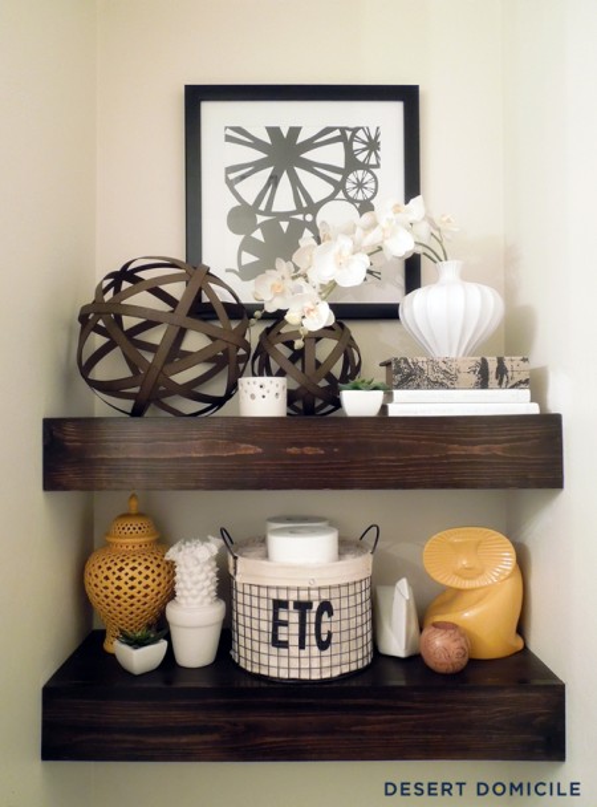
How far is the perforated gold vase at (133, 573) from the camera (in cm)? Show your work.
Edge pixels: (133, 494), (109, 653)
Physical size ≈ 27.2 cm
Size in pixels = sqrt((133 - 109)^2 + (653 - 494)^2) = 161 px
Focal length ≈ 560 px
Depth = focal length * physical size / size in pixels = 560 * 27.2 / 161 = 94.6 cm
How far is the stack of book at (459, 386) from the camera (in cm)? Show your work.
Edge pixels: (387, 390), (530, 388)
Physical size ≈ 22.4 cm
Size in pixels = sqrt((530 - 387)^2 + (390 - 388)^2) = 143 px
Depth = focal length * physical size / size in pixels = 560 * 22.4 / 143 = 87.7 cm
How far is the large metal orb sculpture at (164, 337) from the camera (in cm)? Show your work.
Edge pixels: (77, 342), (250, 343)
Physical size ≈ 28.1 cm
Size in pixels = sqrt((250 - 77)^2 + (343 - 342)^2) = 173 px
Depth = focal length * physical size / size in pixels = 560 * 28.1 / 173 = 91.0 cm
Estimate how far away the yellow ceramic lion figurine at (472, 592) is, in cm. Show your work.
Edge pixels: (474, 526), (475, 659)
Physical size ≈ 22.7 cm
Size in pixels = sqrt((475 - 474)^2 + (659 - 526)^2) = 133 px
Depth = focal length * physical size / size in pixels = 560 * 22.7 / 133 = 95.6 cm
